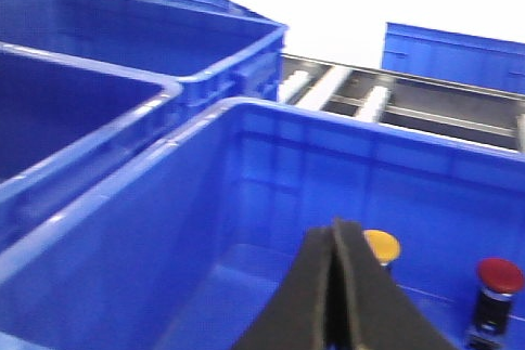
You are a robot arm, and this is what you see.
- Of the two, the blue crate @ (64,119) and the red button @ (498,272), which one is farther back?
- The blue crate
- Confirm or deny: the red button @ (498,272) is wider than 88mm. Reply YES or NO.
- NO
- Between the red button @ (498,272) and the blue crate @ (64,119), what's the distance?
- Approximately 426mm
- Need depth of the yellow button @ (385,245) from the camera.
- Approximately 432mm
